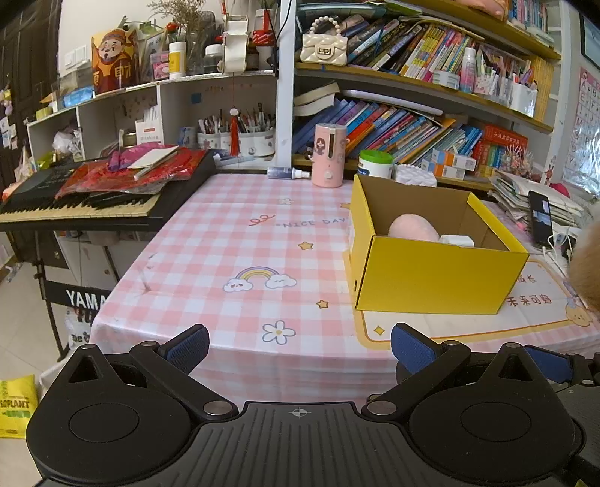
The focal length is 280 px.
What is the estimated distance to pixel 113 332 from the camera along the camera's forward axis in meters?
0.314

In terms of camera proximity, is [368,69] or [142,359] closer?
[142,359]

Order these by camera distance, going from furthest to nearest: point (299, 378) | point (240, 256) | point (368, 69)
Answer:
point (368, 69), point (240, 256), point (299, 378)

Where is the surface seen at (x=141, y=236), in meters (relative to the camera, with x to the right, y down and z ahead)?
(-0.655, -0.090, 1.018)

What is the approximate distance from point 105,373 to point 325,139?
26.67 inches

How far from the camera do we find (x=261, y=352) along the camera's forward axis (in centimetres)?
30.7

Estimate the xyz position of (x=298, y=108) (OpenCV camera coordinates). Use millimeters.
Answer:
(-8, -426, 713)

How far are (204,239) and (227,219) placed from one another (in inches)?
3.20

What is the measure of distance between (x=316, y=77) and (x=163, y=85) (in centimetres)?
48.7

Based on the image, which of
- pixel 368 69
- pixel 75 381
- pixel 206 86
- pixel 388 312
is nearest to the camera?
pixel 75 381

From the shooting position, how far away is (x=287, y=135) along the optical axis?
2.354 ft

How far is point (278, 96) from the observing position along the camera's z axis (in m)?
0.652

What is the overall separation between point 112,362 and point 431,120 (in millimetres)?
942

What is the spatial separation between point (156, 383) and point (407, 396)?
71mm

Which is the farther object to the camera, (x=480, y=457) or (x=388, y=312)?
(x=388, y=312)

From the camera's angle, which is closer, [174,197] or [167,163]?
[174,197]

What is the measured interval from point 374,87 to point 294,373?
2.656 ft

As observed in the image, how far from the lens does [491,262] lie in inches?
11.93

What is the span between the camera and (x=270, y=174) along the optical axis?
0.743m

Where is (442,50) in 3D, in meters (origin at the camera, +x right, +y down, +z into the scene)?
(0.428, -0.635, 0.593)

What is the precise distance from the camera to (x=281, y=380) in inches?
12.70

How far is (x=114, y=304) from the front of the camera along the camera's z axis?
0.341 meters

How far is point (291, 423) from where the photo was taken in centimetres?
5.5
